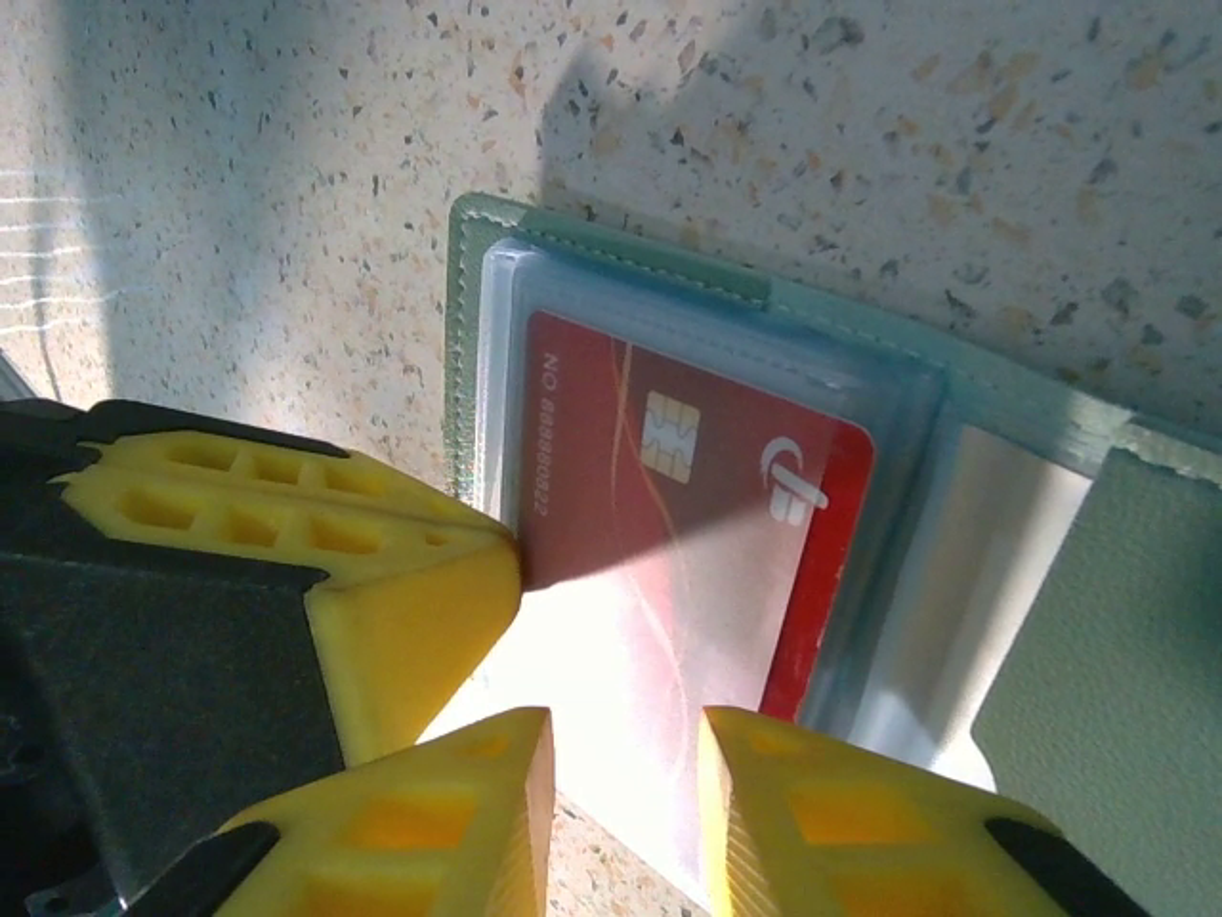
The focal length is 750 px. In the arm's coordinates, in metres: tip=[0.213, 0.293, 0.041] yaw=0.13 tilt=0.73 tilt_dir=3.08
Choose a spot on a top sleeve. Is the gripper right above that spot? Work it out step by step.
Top sleeve: pixel (669, 497)
Where the gripper would land: (709, 678)
Gap right in the picture ≈ -0.007 m
Gap up in the picture ≈ 0.025 m
Picture right, in the arm's axes = (cos(yaw), sin(yaw)) = (cos(0.13), sin(0.13)) = (0.992, 0.130)
Picture up, in the arm's axes = (-sin(yaw), cos(yaw)) = (-0.130, 0.992)
Move = gap right × picture right + gap up × picture up = -0.007 × (0.992, 0.130) + 0.025 × (-0.130, 0.992) = (-0.010, 0.024) m
New position = tip + move = (0.213, 0.293) + (-0.010, 0.024) = (0.203, 0.317) m
Distance to move = √((-0.010)² + 0.024²) = 0.026 m
Lined up (within 0.02 m)? 0.026 ≥ 0.02, so no
